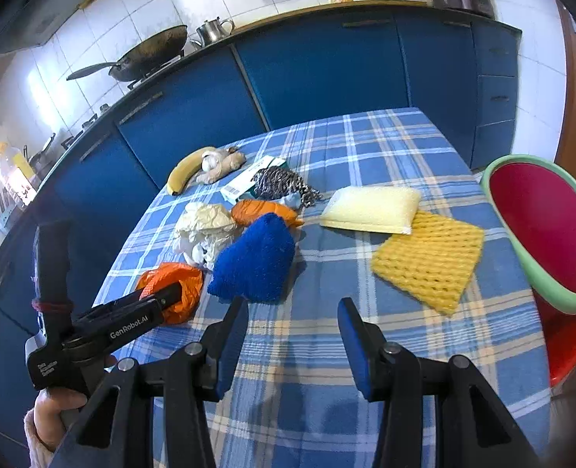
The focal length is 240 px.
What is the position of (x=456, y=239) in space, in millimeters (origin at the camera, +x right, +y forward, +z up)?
(129, 150, -3)

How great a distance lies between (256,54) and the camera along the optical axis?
47.1cm

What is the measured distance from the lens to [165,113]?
520mm

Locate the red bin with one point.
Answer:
(544, 226)

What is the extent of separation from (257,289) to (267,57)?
57.6cm

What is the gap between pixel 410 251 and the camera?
163 mm

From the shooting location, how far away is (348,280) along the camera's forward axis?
0.610 ft

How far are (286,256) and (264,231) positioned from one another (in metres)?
0.025

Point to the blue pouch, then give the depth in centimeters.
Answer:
(257, 257), 18.0 centimeters

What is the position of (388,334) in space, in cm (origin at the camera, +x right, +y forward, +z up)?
(7.0, 14.5, -7.0)

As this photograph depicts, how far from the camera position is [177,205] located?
0.387 meters

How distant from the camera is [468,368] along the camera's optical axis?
56mm

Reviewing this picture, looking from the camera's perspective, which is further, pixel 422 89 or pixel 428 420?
pixel 422 89

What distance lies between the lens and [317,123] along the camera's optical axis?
0.423m

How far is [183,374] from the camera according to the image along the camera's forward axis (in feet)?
0.203

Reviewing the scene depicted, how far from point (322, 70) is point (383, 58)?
0.198m

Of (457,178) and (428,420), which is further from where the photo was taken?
(457,178)

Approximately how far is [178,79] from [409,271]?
0.644 m

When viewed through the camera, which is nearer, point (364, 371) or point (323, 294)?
point (364, 371)
